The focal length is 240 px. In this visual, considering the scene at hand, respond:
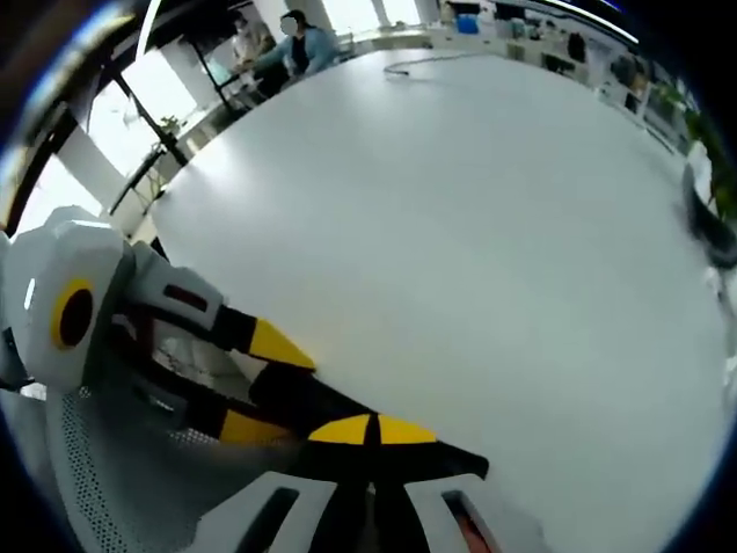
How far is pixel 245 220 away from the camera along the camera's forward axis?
0.254m

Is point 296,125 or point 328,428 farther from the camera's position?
point 296,125

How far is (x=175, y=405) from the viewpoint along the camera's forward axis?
8.4 cm

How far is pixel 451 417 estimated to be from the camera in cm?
11.5

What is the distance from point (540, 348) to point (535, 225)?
0.101 meters

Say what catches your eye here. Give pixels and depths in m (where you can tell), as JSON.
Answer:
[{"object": "table", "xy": [461, 208], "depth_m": 0.187}, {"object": "person", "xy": [301, 43]}]

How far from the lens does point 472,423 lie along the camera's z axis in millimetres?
110

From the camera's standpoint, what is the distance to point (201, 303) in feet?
0.338

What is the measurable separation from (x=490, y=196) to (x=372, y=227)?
10.8cm

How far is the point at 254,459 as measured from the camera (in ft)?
0.400

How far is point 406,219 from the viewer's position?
0.193 meters

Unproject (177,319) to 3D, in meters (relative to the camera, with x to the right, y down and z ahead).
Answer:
(-0.095, 0.019, 0.093)

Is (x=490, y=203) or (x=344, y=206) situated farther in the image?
(x=344, y=206)

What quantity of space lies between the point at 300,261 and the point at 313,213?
55mm

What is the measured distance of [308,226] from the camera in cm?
21.7

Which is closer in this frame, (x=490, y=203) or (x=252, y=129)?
(x=490, y=203)

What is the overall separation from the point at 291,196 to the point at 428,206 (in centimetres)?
14.8

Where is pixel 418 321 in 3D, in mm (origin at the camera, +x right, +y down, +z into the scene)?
(32, 28, 149)
